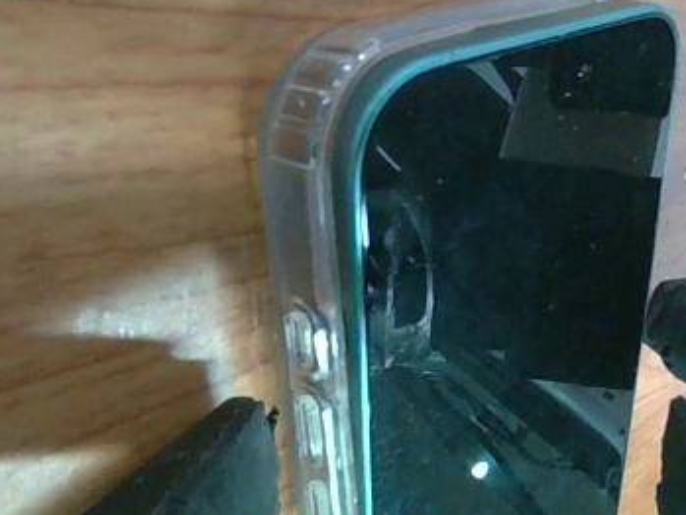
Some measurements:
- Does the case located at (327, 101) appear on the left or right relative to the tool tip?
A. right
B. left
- B.
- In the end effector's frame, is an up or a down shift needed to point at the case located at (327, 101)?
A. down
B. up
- B.
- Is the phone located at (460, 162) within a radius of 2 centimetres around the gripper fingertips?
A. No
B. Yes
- A.
